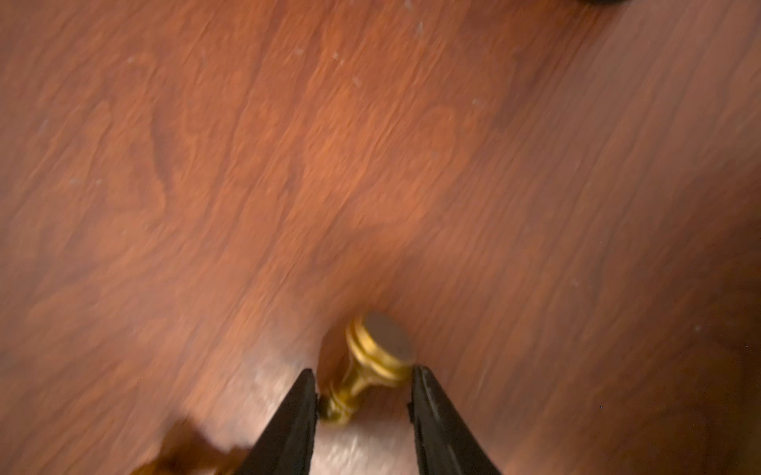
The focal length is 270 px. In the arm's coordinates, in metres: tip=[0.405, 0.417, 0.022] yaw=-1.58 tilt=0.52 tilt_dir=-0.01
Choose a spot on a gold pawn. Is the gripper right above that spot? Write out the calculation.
Gold pawn: pixel (381, 355)
Where the gripper would land: (371, 386)
Error right in the picture ≈ 0.003 m
Error up in the picture ≈ 0.014 m
Picture right, in the arm's axes = (cos(yaw), sin(yaw)) = (cos(-1.58), sin(-1.58)) = (-0.009, -1.000)
Picture up, in the arm's axes = (-sin(yaw), cos(yaw)) = (1.000, -0.009)
Move = error right × picture right + error up × picture up = 0.003 × (-0.009, -1.000) + 0.014 × (1.000, -0.009) = (0.014, -0.003) m
New position = tip + move = (0.405, 0.417) + (0.014, -0.003) = (0.419, 0.414) m
Distance to move = √(0.014² + (-0.003)²) = 0.014 m
Lined up (within 0.02 m)? 0.014 < 0.02, so yes
